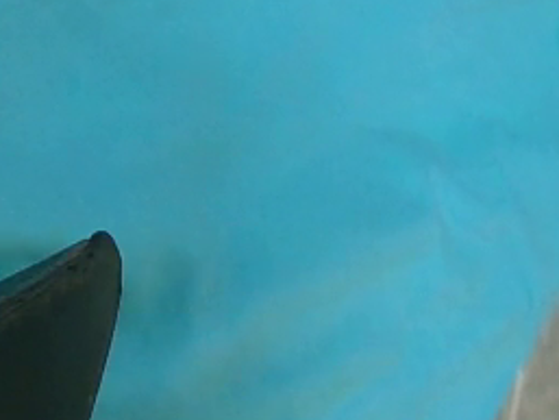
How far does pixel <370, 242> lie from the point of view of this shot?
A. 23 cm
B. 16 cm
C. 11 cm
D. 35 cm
D
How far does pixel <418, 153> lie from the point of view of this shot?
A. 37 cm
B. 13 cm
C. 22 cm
A
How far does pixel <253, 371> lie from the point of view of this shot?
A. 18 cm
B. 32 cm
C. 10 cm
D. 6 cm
B
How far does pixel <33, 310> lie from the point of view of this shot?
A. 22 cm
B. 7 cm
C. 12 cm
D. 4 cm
C
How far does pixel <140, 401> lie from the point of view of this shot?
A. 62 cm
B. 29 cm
B
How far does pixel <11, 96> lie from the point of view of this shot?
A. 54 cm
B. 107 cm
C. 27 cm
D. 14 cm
C
